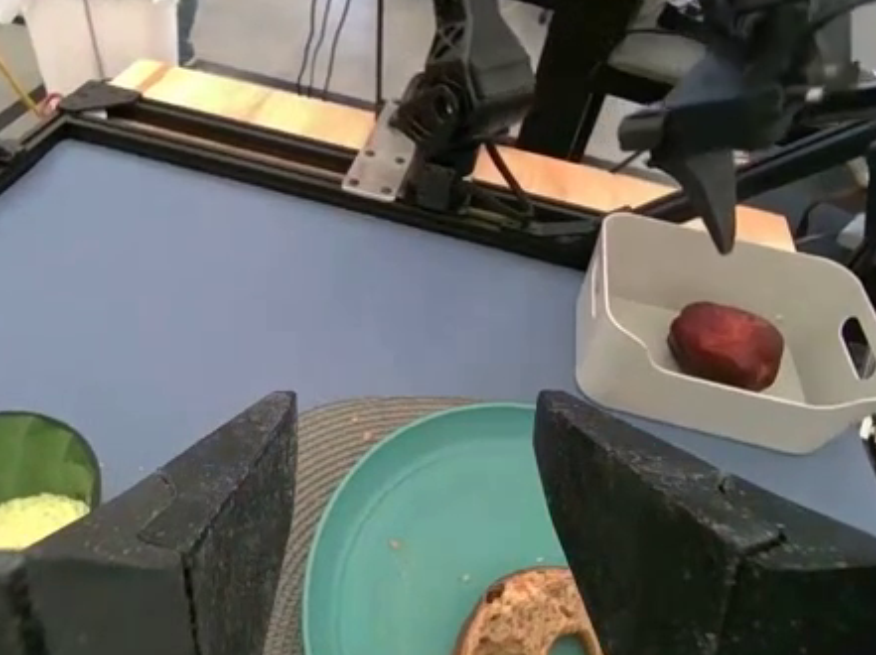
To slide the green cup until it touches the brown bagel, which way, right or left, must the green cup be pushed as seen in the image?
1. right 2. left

1. right

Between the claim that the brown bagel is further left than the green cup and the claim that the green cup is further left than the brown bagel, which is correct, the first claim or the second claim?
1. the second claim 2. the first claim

1. the second claim

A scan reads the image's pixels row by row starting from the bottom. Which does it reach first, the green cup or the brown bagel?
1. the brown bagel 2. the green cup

1. the brown bagel

